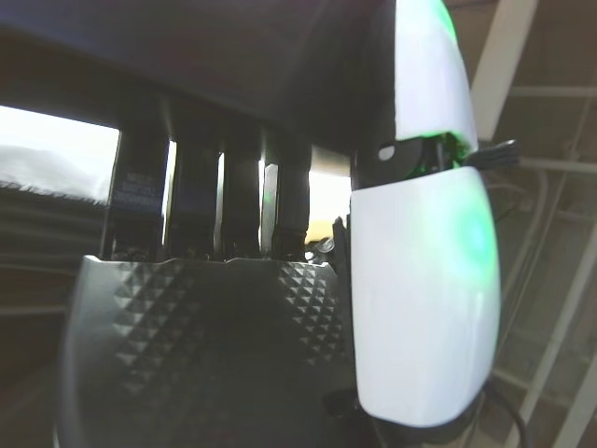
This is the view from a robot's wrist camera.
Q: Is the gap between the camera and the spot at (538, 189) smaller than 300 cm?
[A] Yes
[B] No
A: [A] Yes
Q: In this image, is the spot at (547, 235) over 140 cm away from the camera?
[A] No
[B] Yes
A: [B] Yes
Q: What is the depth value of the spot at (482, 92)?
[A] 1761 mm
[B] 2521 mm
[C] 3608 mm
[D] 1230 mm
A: [A] 1761 mm
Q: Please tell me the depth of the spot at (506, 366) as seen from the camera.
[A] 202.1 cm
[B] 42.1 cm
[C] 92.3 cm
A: [A] 202.1 cm
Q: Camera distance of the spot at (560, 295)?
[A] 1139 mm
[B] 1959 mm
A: [B] 1959 mm
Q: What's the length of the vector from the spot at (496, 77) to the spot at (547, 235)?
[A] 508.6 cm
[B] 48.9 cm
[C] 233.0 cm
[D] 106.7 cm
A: [D] 106.7 cm
